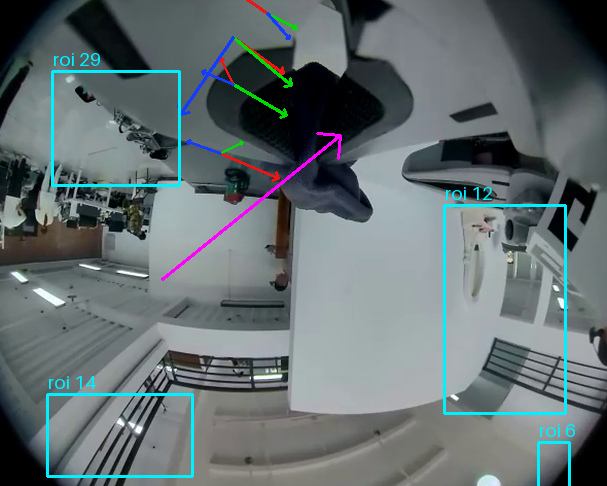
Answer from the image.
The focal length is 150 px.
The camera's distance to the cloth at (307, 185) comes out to 10.2 centimetres.
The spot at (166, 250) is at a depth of 267.5 centimetres.
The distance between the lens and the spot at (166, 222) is 267.4 centimetres.
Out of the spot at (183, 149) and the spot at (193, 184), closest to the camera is the spot at (183, 149).
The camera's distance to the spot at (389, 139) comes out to 6.2 centimetres.
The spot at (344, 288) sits 68.8 centimetres from the camera.
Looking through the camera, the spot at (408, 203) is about 79.1 centimetres away.
